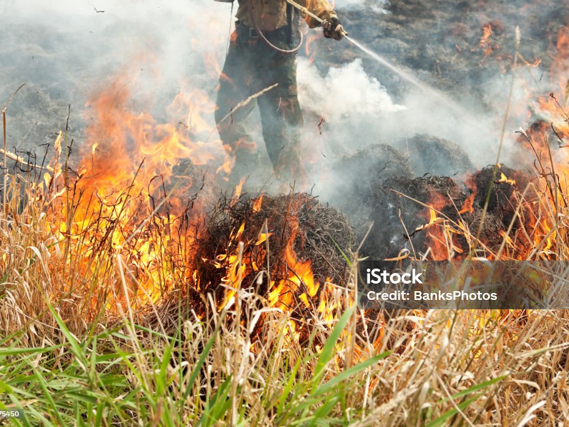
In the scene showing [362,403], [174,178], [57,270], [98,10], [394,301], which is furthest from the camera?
[98,10]

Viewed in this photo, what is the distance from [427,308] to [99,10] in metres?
4.50

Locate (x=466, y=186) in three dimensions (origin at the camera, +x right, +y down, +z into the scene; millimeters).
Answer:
(1227, -180, 3641)

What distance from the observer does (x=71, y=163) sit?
4543mm

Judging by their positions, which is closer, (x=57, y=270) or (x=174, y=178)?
(x=57, y=270)

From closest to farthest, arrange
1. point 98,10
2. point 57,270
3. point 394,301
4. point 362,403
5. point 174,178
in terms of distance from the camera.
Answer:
point 362,403, point 57,270, point 394,301, point 174,178, point 98,10

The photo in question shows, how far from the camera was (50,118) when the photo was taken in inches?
187

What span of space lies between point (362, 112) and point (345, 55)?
678 millimetres

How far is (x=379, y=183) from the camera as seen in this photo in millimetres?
3799

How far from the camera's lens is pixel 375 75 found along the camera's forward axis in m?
5.64

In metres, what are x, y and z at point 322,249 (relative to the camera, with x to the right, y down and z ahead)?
(0.19, 0.18, 2.65)

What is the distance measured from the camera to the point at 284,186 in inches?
166

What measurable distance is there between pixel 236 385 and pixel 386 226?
238cm

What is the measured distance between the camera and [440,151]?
182 inches

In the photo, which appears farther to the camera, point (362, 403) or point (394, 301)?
point (394, 301)

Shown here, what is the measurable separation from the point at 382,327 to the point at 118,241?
150 cm

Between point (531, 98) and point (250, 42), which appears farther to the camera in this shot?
point (531, 98)

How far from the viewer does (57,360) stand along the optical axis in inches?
60.4

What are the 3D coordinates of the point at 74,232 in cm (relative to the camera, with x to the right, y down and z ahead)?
(-103, 9, 268)

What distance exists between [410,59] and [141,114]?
2.82 meters

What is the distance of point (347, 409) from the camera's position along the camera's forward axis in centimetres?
118

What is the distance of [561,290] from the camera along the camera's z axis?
1.67 m

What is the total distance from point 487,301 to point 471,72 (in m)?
4.26
